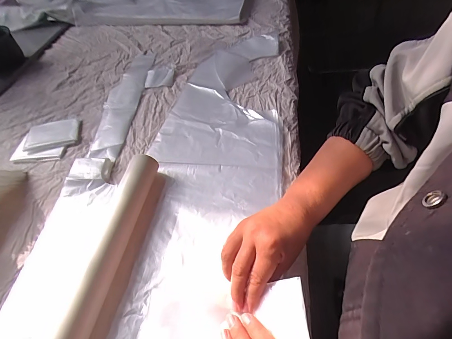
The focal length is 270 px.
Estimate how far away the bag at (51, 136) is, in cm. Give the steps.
Edge pixels: (25, 140), (79, 130)
True span ≈ 9.4 cm
Span in the image = √((79 - 25)² + (140 - 130)²) = 55 px
Depth = focal length · true span / span in the image = 270 · 9.4 / 55 = 46.1 cm
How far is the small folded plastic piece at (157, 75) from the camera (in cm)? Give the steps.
Edge pixels: (146, 78), (174, 75)
True span ≈ 5.9 cm
Span in the image = √((174 - 146)² + (78 - 75)²) = 28 px
Depth = focal length · true span / span in the image = 270 · 5.9 / 28 = 56.9 cm
